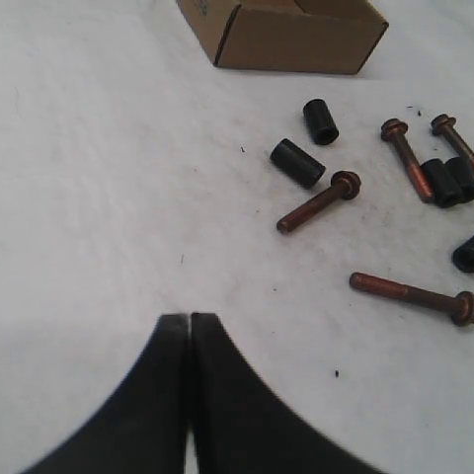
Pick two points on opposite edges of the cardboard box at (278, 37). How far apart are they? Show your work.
True size ≈ 15.4 cm
Endpoints: (197, 37), (381, 37)
Size in pixels = 381 − 197 = 184 px
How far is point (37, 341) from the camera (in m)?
0.199
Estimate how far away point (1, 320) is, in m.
0.200
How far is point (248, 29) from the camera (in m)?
0.358
